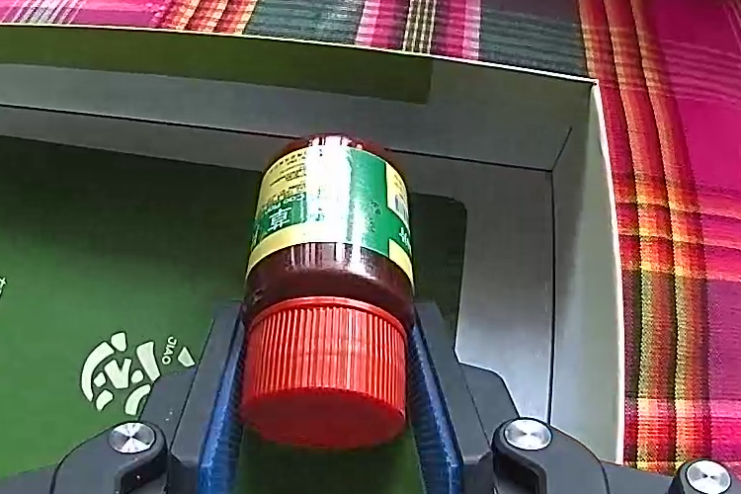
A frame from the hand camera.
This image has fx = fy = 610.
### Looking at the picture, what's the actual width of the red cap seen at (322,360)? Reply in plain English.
From the image, the width of the red cap seen at (322,360) is estimated at 0.027 meters.

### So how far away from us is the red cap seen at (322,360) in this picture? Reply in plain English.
The camera sees the red cap seen at (322,360) at a depth of 0.092 meters.

